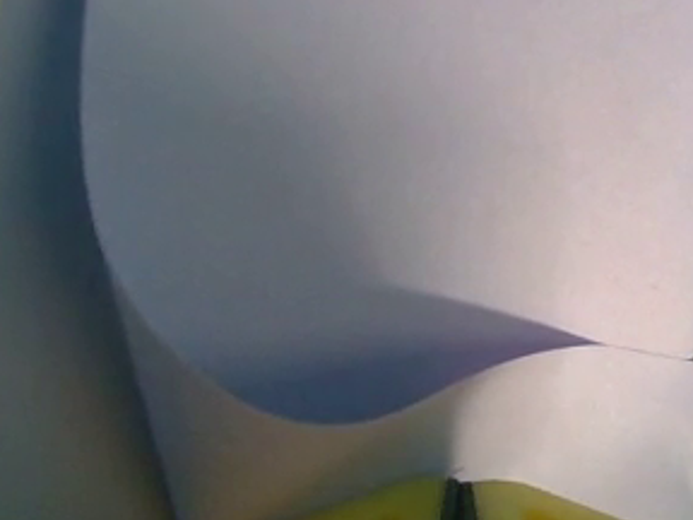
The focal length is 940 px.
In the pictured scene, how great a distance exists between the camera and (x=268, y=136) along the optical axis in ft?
0.221

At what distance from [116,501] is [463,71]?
43 millimetres

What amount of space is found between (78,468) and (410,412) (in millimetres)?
33

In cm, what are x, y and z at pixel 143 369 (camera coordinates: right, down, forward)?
(-1.4, 0.7, 6.7)

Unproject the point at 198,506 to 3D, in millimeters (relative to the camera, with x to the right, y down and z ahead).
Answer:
(-11, 19, 75)

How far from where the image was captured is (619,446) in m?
0.122

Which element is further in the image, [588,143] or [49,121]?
[588,143]

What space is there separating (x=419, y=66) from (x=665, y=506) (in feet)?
0.312

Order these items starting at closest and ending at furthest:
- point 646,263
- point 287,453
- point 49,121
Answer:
1. point 49,121
2. point 287,453
3. point 646,263

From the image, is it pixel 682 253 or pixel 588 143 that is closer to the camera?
pixel 588 143

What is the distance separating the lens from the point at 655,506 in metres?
0.139

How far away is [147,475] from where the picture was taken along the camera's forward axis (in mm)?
71

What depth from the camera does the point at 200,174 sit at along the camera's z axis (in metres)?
0.065

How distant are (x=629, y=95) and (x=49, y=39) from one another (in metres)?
0.064

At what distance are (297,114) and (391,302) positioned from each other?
21 mm

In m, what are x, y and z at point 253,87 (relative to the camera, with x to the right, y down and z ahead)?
(-0.006, -0.012, 0.065)

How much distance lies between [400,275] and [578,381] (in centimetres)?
3.7

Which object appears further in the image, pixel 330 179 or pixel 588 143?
pixel 588 143

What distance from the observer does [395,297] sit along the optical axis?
82 mm

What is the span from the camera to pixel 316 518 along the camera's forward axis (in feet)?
0.267

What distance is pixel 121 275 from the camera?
63 mm

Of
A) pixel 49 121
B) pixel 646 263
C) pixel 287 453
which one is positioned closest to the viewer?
pixel 49 121

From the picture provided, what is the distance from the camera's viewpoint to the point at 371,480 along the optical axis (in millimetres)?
88
